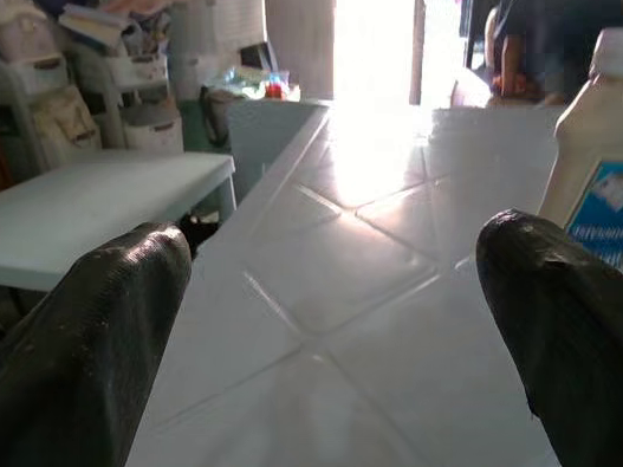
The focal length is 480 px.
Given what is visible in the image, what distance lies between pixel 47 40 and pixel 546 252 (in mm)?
1721

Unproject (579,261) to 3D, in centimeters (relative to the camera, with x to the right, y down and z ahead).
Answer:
(4.1, 0.4, 7.4)

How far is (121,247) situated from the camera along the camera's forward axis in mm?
83

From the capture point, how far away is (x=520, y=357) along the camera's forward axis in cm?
8.7

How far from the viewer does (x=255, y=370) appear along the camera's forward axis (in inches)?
9.48

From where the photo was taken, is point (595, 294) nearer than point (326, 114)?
Yes

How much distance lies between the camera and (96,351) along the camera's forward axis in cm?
6.2

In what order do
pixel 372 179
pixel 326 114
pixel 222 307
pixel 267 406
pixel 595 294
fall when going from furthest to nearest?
pixel 326 114 > pixel 372 179 > pixel 222 307 > pixel 267 406 > pixel 595 294

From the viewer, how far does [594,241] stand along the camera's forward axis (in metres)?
0.268

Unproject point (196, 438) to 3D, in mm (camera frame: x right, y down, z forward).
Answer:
(-49, 87, 206)

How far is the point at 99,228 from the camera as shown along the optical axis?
1021 mm

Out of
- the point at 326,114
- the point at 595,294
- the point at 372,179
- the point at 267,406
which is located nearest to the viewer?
the point at 595,294

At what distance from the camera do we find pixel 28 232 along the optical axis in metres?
1.020

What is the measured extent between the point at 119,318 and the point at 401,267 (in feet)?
0.895

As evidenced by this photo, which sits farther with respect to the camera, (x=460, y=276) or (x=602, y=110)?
(x=460, y=276)

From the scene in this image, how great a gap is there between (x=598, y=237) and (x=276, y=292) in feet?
0.613

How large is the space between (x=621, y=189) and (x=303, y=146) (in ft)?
1.333

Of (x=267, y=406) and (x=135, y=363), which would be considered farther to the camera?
(x=267, y=406)

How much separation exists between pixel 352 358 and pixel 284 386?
0.126ft

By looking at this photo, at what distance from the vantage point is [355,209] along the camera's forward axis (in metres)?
0.421

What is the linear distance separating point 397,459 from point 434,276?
0.145 meters

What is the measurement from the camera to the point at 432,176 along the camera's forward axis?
0.493m

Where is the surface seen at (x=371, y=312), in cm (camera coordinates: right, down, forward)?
(3.4, 4.6, 28.2)
